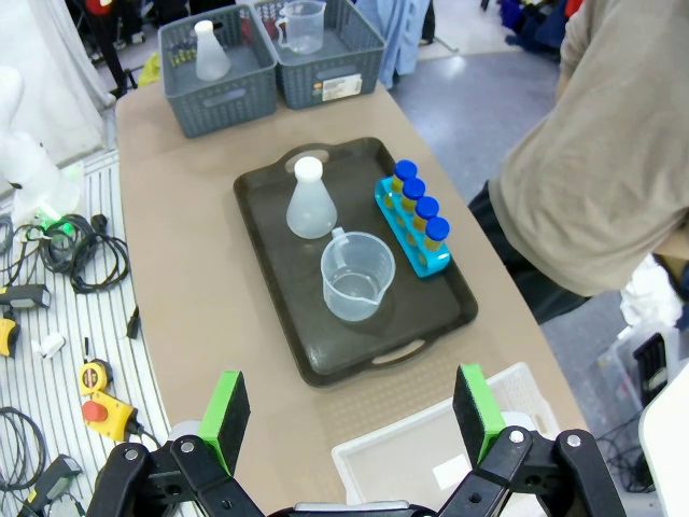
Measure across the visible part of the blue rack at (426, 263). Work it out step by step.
Actual span ≈ 17.7 cm
Edges: (385, 178), (438, 272)
Span in pixels = sqrt((438 - 385)^2 + (272 - 178)^2) = 108 px
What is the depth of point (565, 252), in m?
0.636
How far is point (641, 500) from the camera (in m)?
1.152
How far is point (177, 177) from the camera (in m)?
0.694
